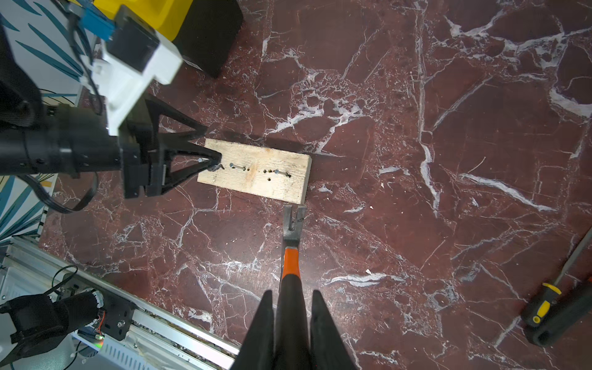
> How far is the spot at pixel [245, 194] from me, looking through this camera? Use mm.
408 millimetres
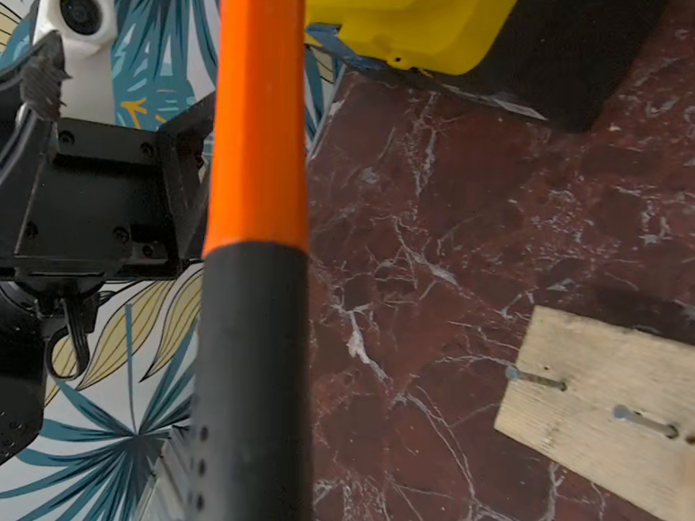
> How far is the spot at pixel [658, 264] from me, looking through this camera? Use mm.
373 millimetres
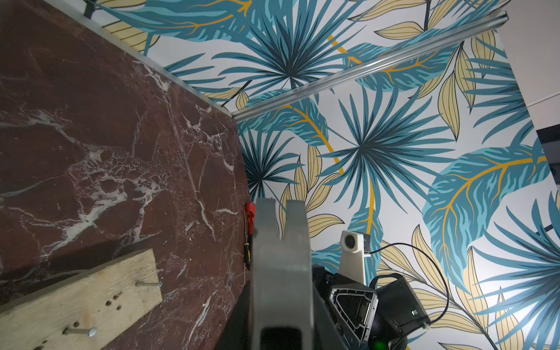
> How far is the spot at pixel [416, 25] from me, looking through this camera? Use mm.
601 millimetres
